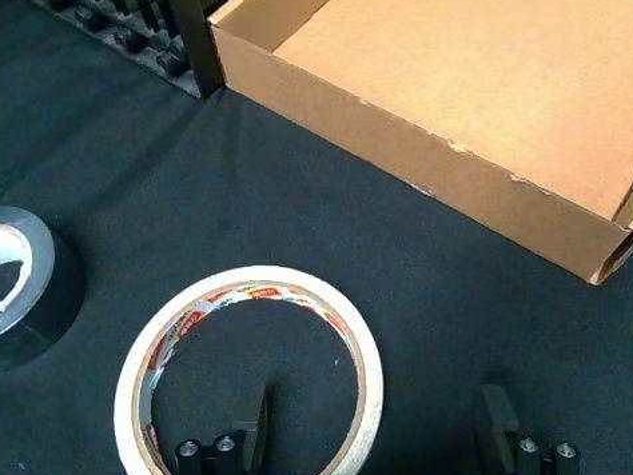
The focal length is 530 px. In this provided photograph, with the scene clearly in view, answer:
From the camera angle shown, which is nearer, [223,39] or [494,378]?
[494,378]

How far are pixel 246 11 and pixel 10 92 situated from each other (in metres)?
0.13

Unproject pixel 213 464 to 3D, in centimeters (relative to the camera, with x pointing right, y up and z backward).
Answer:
(-3.0, -6.6, -15.2)

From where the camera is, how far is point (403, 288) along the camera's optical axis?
0.20 metres

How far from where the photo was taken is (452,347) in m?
0.19

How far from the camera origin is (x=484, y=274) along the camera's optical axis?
0.20 m

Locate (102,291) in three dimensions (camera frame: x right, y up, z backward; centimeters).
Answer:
(-8.5, -2.2, -21.6)

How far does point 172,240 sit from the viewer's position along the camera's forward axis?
22.6cm

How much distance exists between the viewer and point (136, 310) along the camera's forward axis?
0.21m

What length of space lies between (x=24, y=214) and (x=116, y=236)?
36 mm

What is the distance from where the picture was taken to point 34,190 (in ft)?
0.81

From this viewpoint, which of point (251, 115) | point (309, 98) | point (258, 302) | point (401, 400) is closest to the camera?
point (401, 400)

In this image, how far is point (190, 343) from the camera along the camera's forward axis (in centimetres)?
20.1

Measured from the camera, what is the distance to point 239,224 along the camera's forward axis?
0.745 feet

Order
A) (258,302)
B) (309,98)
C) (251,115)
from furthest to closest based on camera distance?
(251,115)
(309,98)
(258,302)

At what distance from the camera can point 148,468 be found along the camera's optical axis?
171mm

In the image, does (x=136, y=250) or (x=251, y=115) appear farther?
(x=251, y=115)

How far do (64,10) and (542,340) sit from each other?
0.31 meters

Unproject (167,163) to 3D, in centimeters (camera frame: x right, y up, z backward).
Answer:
(-6.8, 3.4, -24.9)

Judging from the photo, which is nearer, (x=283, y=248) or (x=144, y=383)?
(x=144, y=383)

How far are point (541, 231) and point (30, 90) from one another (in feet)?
0.86

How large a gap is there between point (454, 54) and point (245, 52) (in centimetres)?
11.0
